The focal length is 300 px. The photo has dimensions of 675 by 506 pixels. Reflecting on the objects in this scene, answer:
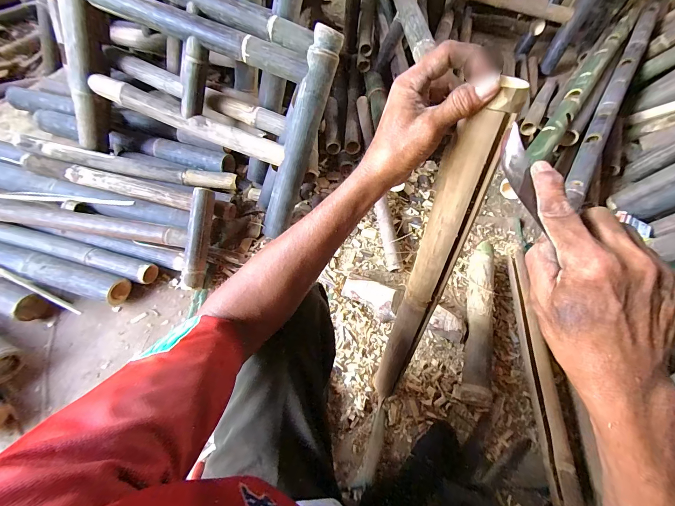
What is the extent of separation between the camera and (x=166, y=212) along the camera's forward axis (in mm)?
872

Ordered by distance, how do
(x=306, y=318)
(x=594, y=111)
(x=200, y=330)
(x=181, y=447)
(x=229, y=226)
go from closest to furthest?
(x=181, y=447)
(x=200, y=330)
(x=306, y=318)
(x=229, y=226)
(x=594, y=111)

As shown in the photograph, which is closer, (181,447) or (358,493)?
(181,447)

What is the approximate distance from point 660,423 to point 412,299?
0.30 m

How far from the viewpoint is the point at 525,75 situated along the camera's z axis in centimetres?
137.1

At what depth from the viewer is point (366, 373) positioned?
2.402 ft

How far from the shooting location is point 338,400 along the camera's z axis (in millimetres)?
703

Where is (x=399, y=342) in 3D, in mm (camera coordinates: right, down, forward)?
(113, 162, 549)

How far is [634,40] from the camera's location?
127.3 cm

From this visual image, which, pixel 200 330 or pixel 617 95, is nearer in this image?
pixel 200 330

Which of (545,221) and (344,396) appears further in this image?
(344,396)

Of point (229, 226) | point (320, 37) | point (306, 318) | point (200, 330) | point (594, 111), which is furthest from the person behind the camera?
point (594, 111)

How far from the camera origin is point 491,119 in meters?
0.28

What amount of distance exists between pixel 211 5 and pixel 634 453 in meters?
1.07

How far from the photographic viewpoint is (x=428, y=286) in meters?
0.44

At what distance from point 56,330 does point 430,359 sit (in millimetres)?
918

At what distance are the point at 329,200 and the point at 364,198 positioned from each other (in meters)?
0.04

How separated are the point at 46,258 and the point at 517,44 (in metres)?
2.09

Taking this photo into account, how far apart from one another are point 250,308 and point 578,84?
1.44m

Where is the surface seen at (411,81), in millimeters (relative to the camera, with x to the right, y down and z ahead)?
(71, -163, 288)

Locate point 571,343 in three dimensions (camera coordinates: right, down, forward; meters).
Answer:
(0.167, 0.064, 0.216)

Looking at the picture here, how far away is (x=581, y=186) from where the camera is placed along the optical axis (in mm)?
924

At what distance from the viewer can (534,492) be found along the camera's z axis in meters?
0.64
